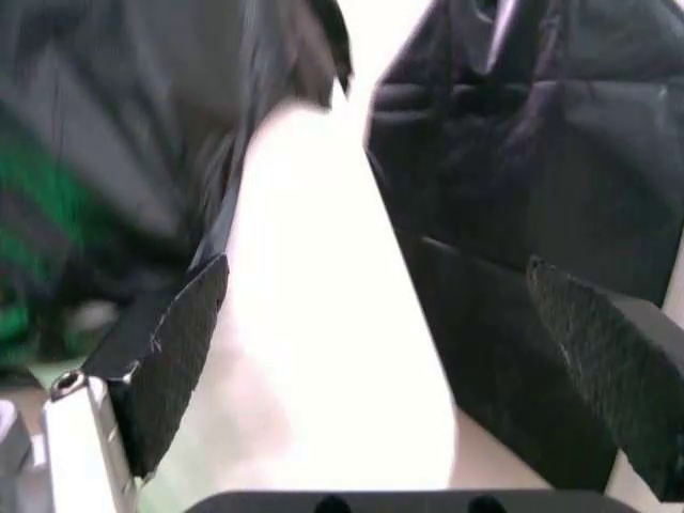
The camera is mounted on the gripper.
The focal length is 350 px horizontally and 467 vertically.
depth of the bag near (534, 139)
I need it in millimeters.

about 281 mm

At what distance from the camera does pixel (634, 137) appear in millimeters?

about 234 mm

When you look at this picture and think about how far things are from the camera, which would you say is nearer, pixel (672, 247) or pixel (534, 154)?

pixel (672, 247)

Judge whether pixel (522, 36) lies more than 440 mm away from the camera. Write 1 for yes and 0 for no.

0

need distance pixel (524, 155) to the bag near (534, 139)
I need it in millimeters.

about 12 mm

